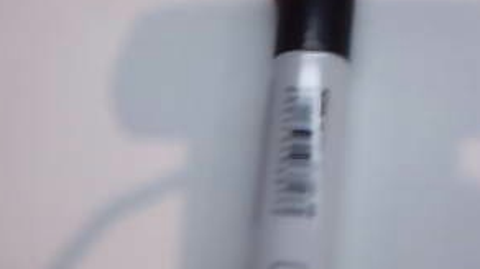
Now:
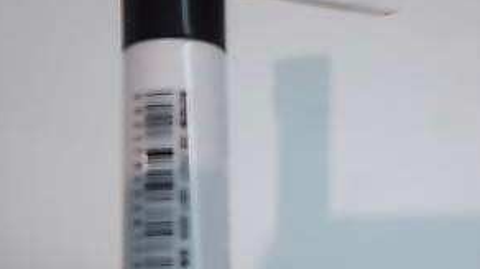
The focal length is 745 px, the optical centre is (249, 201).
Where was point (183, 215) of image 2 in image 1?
moved
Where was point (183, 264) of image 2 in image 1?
moved
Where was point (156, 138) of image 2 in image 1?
moved
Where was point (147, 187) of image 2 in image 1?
moved
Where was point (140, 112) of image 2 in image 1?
moved
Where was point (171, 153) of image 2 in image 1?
moved
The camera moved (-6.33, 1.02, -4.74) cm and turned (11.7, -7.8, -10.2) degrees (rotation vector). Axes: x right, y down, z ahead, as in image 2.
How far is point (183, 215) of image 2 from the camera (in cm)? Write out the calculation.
In image 1: it moved, so can't triangulate
Depth by eye ~ 9.5 cm
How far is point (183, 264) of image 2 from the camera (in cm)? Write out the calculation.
In image 1: it moved, so can't triangulate
Depth by eye ~ 9.5 cm
